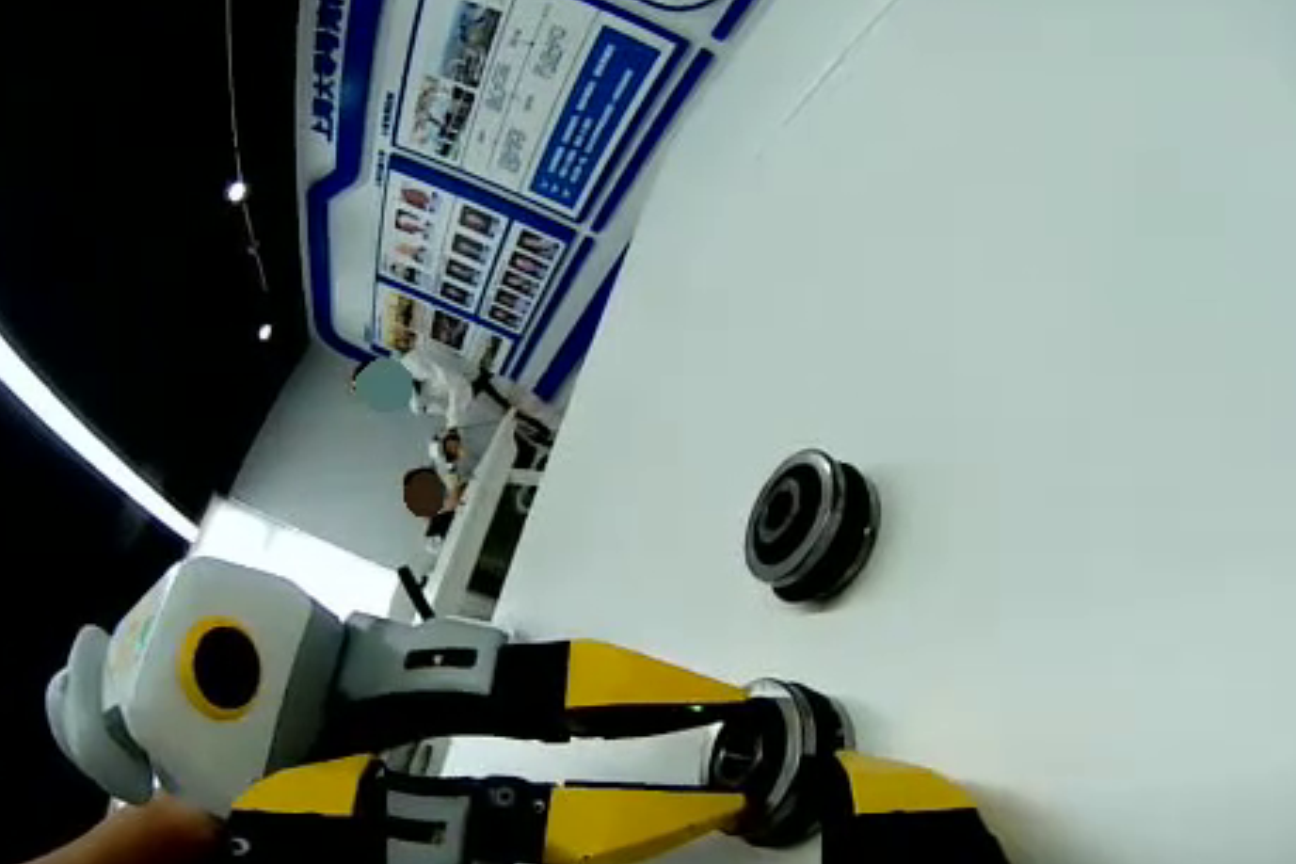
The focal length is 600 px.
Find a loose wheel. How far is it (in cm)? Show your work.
Pixel: (811, 526)
Edges: (777, 597), (844, 463)
Span in pixels = √((844 - 777)² + (597 - 463)²) = 150 px
Actual span ≈ 4.2 cm
Depth = focal length · actual span / span in pixels = 600 · 4.2 / 150 = 16.8 cm
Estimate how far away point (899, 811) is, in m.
0.071
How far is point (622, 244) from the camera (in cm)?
282.1
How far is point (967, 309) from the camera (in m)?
0.147
